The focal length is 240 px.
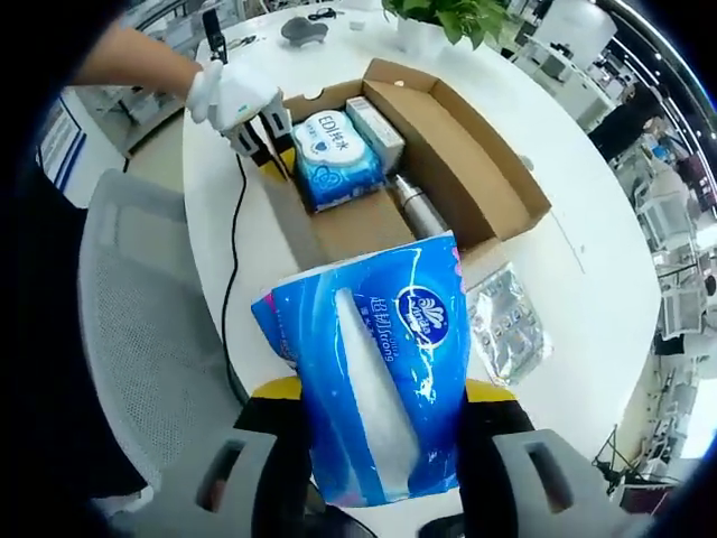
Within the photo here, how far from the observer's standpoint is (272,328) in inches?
3.43

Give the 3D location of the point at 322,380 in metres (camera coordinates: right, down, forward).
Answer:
(-0.019, 0.037, 0.075)

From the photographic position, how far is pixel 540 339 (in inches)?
11.10

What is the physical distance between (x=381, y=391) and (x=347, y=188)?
0.767 feet

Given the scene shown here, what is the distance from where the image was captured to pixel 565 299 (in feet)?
0.998

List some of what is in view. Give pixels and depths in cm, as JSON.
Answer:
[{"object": "tissue pack", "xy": [375, 371], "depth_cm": 7.6}]

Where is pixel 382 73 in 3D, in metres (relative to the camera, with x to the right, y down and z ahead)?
(0.007, -0.293, 0.252)

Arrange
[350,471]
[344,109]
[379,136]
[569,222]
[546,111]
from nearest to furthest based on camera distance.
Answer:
[350,471] < [379,136] < [344,109] < [569,222] < [546,111]

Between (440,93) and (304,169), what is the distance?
0.921ft

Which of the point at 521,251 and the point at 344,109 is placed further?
the point at 521,251

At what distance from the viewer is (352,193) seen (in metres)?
0.271

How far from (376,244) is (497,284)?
172mm

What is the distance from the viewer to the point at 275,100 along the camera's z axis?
0.192 meters

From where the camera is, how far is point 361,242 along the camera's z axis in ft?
0.921

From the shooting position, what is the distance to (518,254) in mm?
310

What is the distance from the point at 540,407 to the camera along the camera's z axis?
256mm

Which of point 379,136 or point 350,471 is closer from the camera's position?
point 350,471

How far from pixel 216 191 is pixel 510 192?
1.414ft
